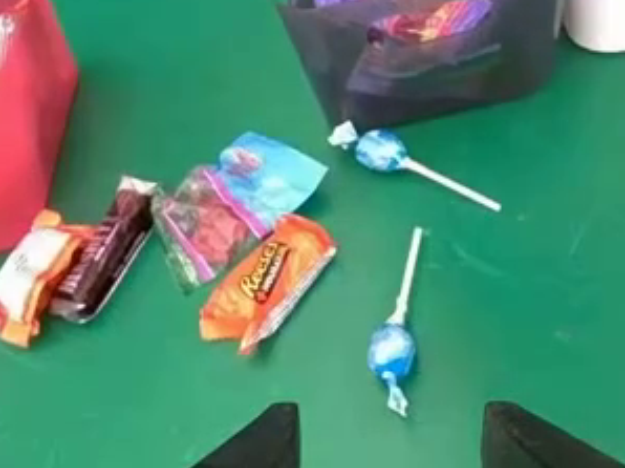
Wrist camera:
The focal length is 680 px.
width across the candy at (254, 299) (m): 0.032
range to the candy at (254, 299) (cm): 30.6
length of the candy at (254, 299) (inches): 2.8
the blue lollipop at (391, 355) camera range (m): 0.275
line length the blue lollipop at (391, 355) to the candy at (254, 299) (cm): 6.9
